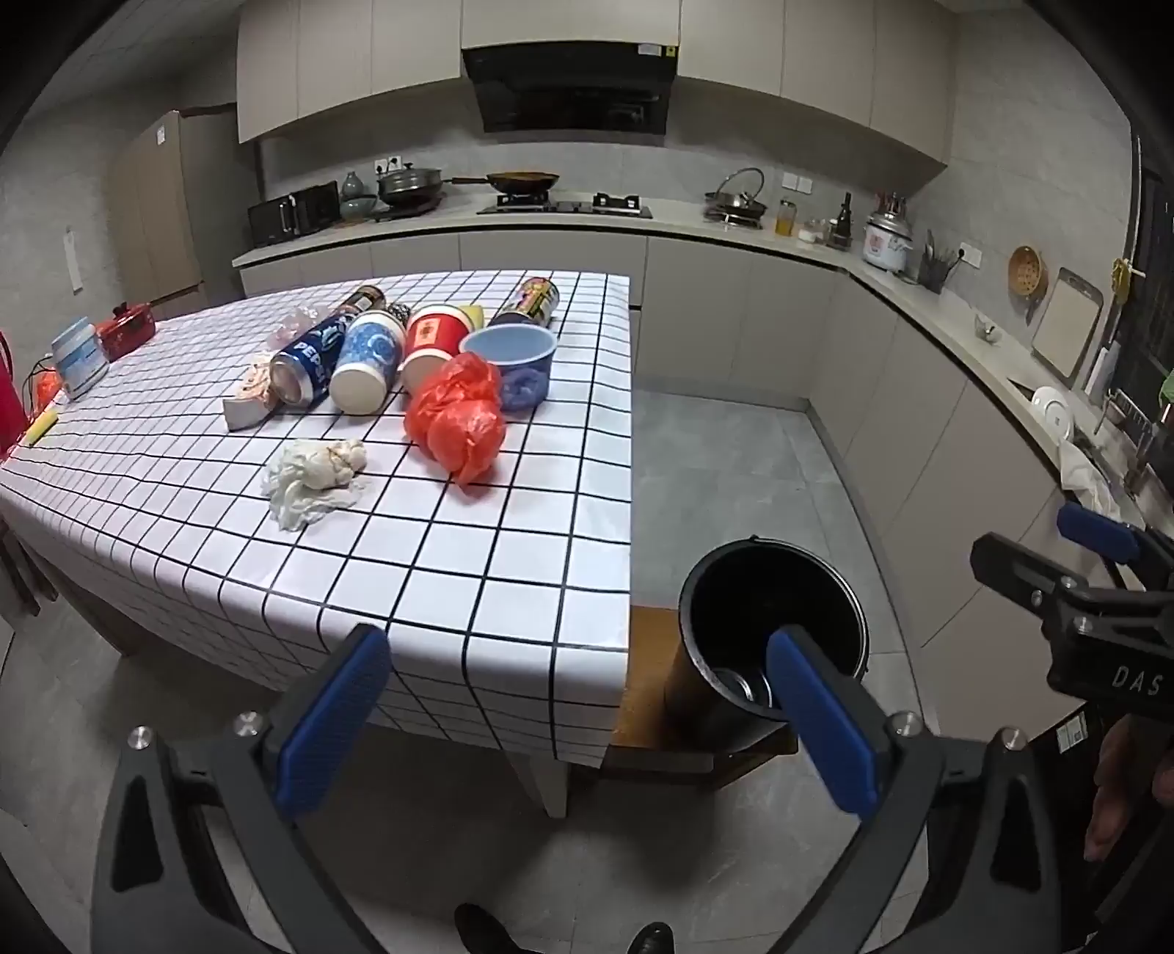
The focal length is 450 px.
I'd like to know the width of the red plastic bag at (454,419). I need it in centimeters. That'd be about 7 cm.
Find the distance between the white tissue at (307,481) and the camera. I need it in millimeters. It's roughly 270 mm from the lens.
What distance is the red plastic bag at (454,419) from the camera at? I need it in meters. 0.29 m or so.
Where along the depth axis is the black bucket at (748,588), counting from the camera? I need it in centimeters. Around 58 cm.
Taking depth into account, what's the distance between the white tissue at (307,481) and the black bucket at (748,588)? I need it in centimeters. Best guess: 54 cm.
